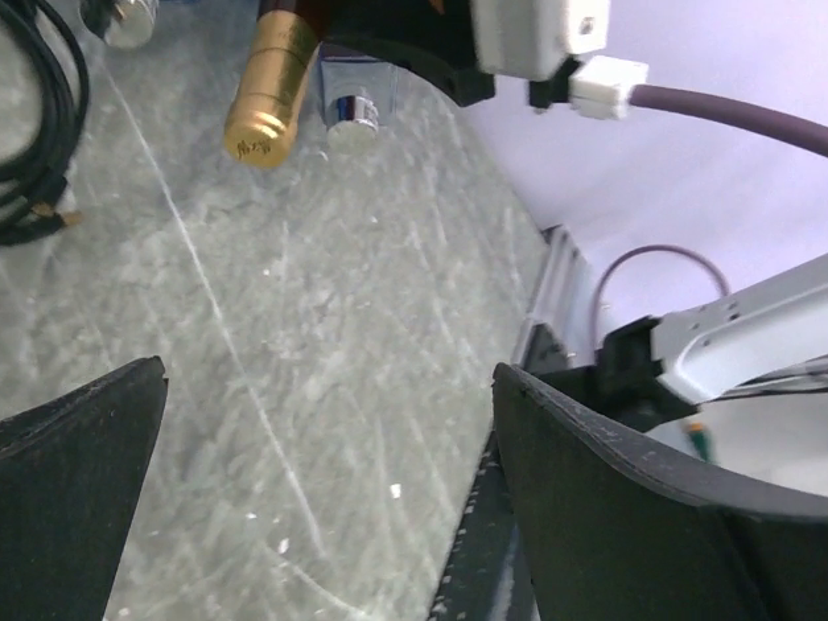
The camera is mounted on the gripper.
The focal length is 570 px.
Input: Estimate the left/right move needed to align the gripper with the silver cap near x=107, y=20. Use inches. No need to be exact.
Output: Left by 4 in
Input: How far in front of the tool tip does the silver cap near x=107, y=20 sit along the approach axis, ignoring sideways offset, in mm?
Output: Approximately 195 mm
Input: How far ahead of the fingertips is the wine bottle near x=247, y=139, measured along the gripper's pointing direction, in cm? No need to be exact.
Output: Approximately 12 cm
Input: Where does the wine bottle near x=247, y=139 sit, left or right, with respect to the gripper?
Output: Left
